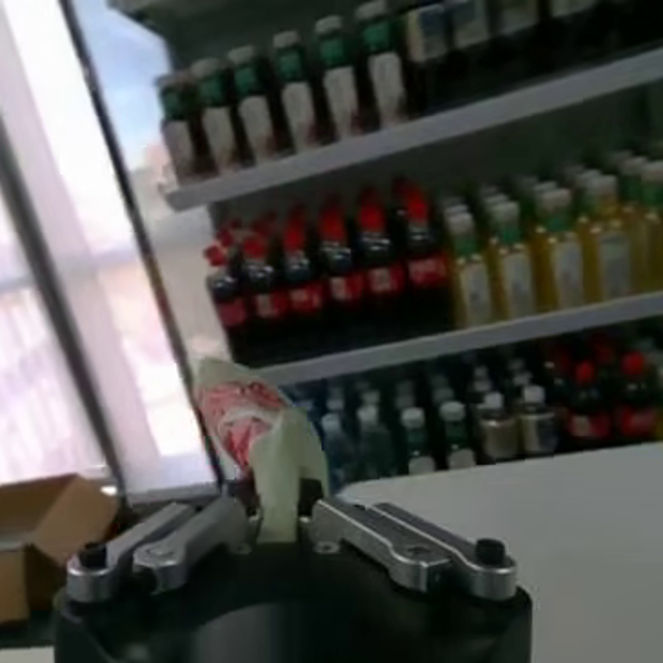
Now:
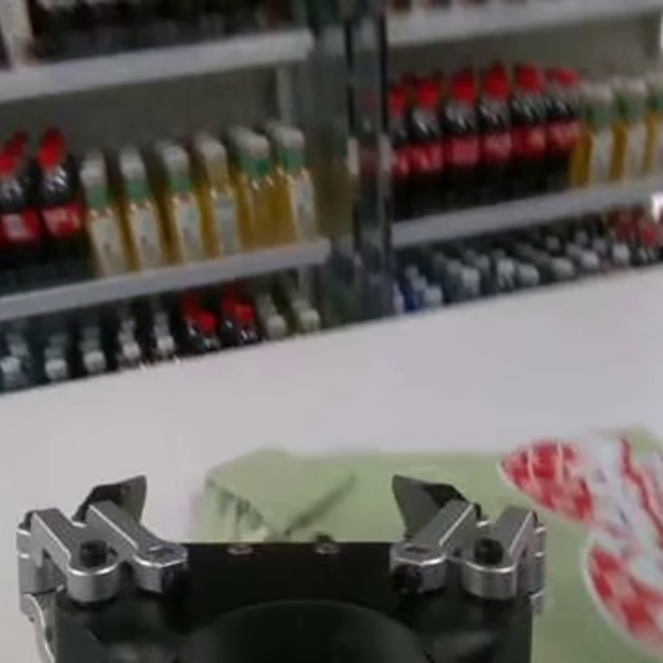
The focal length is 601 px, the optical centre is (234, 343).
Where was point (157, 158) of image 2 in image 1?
[530, 197]
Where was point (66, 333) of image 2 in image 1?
[413, 380]
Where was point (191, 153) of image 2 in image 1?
[571, 187]
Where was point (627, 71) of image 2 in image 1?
out of view
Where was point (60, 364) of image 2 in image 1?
[417, 413]
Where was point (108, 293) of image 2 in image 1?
[473, 342]
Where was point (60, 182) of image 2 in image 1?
[426, 231]
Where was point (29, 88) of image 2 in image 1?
[399, 143]
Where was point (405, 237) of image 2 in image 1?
out of view
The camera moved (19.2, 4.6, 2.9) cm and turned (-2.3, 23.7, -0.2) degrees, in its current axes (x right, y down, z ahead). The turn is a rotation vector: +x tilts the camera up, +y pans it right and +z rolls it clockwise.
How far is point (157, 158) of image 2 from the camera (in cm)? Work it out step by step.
Same point in image 1: (530, 197)
Lens distortion: small
Without the rotation = (530, 197) rotated by (2.3, -23.7, 0.2) degrees = (262, 188)
Shift in x = 262 - 157 = 105 px
Pixels from centre = 262 - 234 = 28 px
Depth = (focal length * move right - pixels from centre * move ahead) / shift = (601 * 19.2 - 28 * 2.9) / 105 = (11539.2 - 81.2) / 105 = 11458 / 105 = 109.1 cm
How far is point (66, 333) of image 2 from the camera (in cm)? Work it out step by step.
Same point in image 1: (413, 380)
Lens distortion: small
Without the rotation = (413, 380) rotated by (2.3, -23.7, 0.2) degrees = (159, 355)
Shift in x = 159 - 66 = 93 px
Pixels from centre = 159 - 234 = -75 px
Depth = (focal length * move right - pixels from centre * move ahead) / shift = (601 * 19.2 - (-75) * 2.9) / 93 = (11539.2 - (-217.5)) / 93 = 11756.7 / 93 = 126.4 cm
